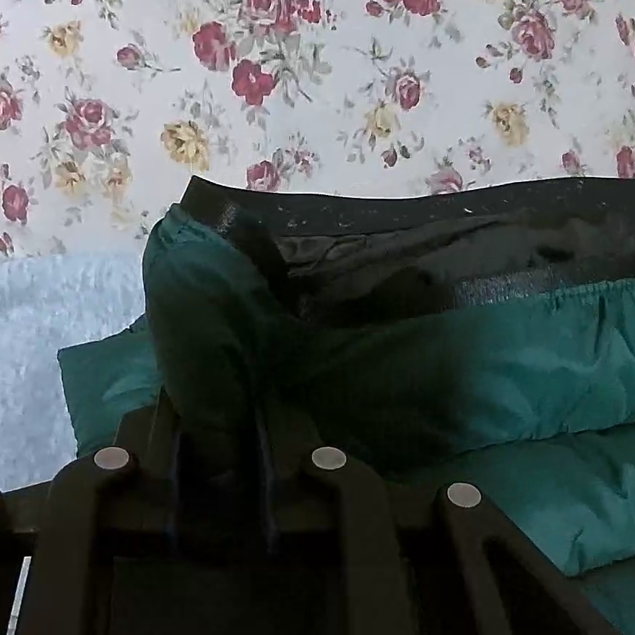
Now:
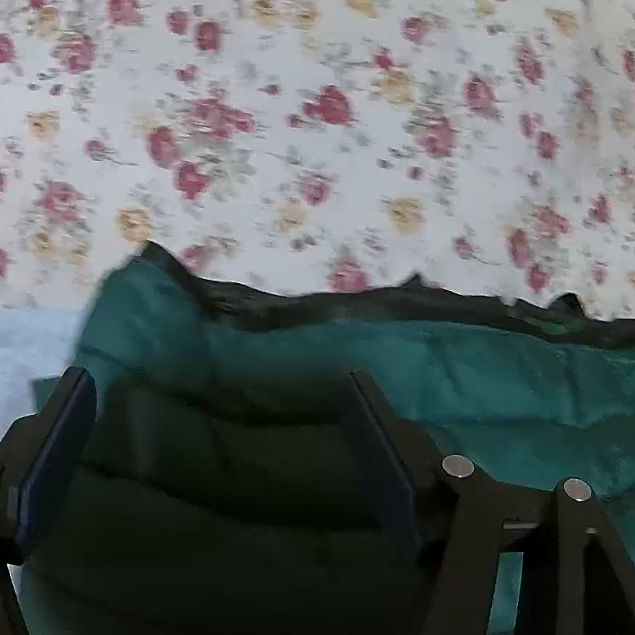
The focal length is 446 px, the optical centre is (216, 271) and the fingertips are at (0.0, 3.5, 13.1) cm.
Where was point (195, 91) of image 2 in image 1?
out of view
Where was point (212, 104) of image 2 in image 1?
out of view
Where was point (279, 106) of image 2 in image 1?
out of view
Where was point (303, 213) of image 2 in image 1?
[393, 118]
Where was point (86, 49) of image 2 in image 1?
out of view
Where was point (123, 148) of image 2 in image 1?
[164, 52]
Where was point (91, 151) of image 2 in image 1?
[124, 60]
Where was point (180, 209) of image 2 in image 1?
[241, 118]
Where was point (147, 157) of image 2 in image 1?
[195, 59]
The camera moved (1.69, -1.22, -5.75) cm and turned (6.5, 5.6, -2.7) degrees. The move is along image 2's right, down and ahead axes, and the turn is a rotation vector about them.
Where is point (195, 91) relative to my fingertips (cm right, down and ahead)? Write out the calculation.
Same point in image 1: out of view, so can't triangulate
Estimated depth ≈ 27.1 cm
Right of the camera ≈ -1.3 cm
Down from the camera ≈ -11.6 cm
From the fingertips = (right, down, depth) − fingertips = (-1.3, -11.6, 27.1) − (0.0, 3.5, 13.1) = (-1.3, -15.1, 14.0) cm
Would closing now pinch that exact spot? no
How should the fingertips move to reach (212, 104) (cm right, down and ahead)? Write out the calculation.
Same point in image 1: out of view, so can't triangulate
Estimated depth ≈ 27.0 cm
Right of the camera ≈ -0.3 cm
Down from the camera ≈ -10.6 cm
From the fingertips = (right, down, depth) − fingertips = (-0.3, -10.6, 27.0) − (0.0, 3.5, 13.1) = (-0.3, -14.1, 13.9) cm
Would closing now pinch that exact spot? no
